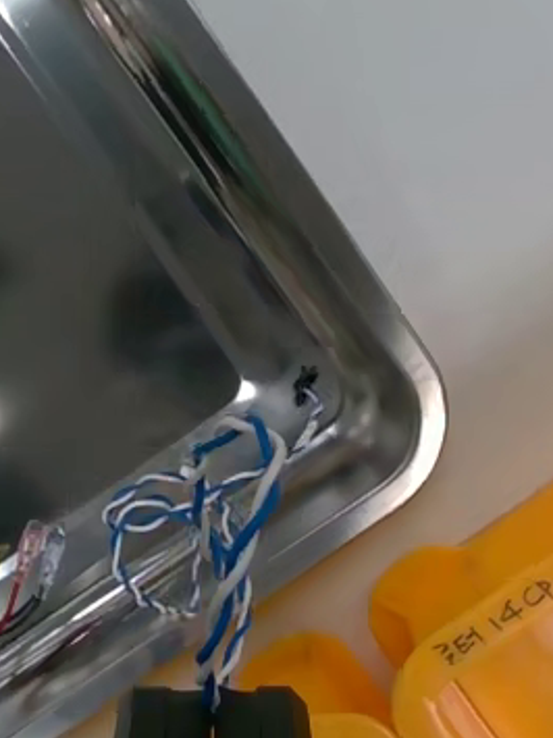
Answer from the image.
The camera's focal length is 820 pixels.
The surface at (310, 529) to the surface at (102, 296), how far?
~11.0 centimetres.
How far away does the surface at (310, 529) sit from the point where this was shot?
~28.9 centimetres.
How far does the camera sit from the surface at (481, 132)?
~29.7 centimetres.
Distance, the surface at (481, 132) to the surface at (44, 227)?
~16.1 centimetres.
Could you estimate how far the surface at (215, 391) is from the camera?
~30.5 centimetres.
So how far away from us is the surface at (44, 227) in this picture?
~28.7 centimetres.
